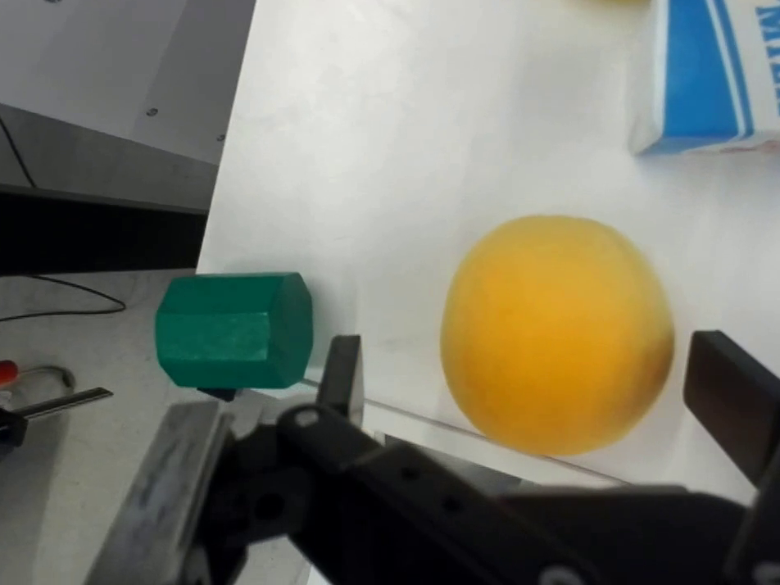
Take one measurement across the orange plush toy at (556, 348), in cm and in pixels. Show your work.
Physical size: about 7.0 cm
Endpoints: (543, 456), (573, 217)
Size in pixels = sqrt((573 - 543)^2 + (456 - 217)^2) = 241 px
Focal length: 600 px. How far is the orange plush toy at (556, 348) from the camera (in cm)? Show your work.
Depth = focal length * physical size / size in pixels = 600 * 7.0 / 241 = 17.4 cm
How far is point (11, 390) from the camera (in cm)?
114.1
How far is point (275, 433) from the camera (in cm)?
11.4
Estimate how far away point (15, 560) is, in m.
1.25
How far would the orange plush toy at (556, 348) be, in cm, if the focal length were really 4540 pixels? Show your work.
Depth = focal length * physical size / size in pixels = 4540 * 7.0 / 241 = 131.9 cm
